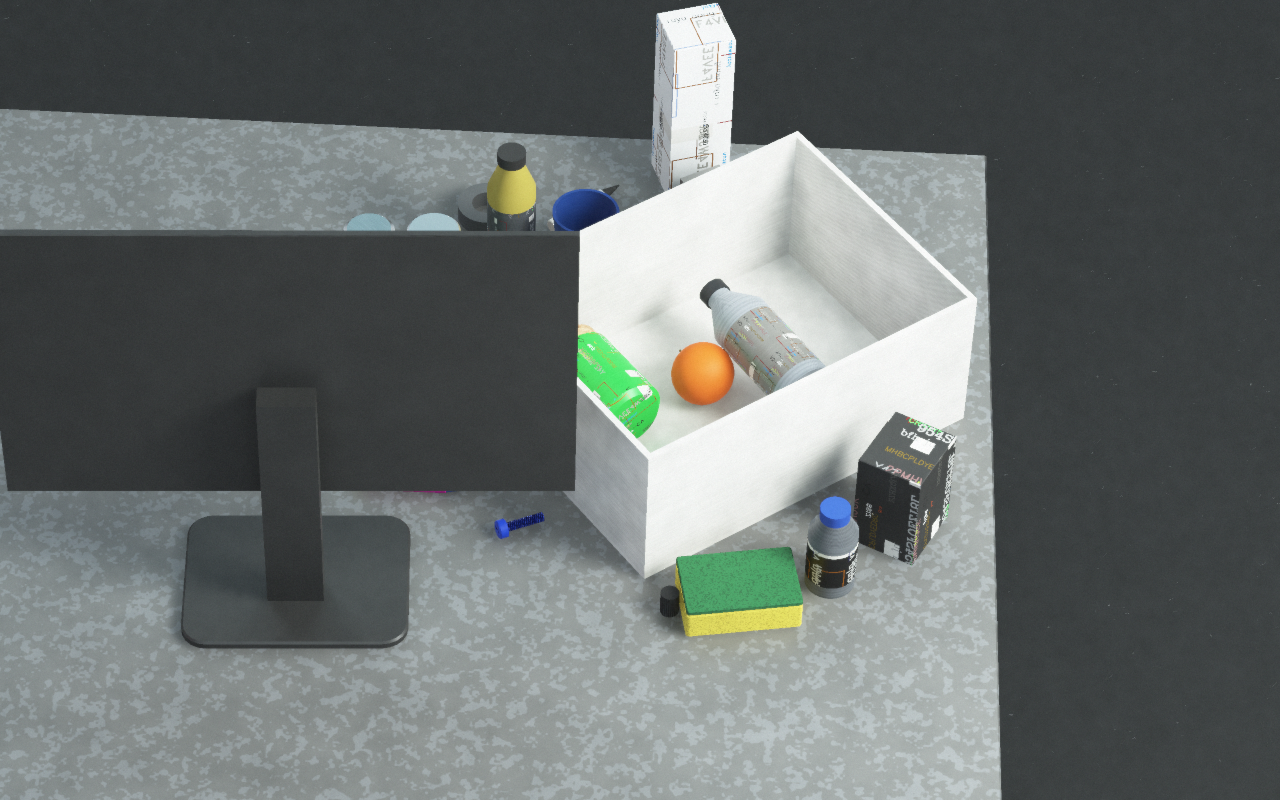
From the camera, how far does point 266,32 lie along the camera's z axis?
562.2 centimetres

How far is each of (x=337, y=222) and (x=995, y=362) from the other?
3.716ft

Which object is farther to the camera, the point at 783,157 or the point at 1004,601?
the point at 1004,601

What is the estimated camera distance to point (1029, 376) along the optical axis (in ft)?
17.03

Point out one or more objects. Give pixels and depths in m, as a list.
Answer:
- sponge [738, 591]: 3.984 m

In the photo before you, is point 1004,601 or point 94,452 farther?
point 1004,601

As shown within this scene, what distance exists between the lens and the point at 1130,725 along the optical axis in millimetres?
4791

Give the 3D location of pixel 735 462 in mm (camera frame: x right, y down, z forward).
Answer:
(93, 61, 4013)

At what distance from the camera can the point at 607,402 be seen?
4.11 m

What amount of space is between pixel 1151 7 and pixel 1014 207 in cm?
46.8

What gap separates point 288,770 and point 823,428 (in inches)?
25.13

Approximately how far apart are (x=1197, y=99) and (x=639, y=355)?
61.37 inches

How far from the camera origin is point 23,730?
3.89 m

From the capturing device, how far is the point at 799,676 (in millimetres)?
3960

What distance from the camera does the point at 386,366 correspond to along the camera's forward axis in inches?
149.96

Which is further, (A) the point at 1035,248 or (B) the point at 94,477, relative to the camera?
(A) the point at 1035,248

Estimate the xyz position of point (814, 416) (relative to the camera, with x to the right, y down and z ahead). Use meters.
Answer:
(0.172, 0.016, 4.045)

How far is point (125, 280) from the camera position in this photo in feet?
12.21
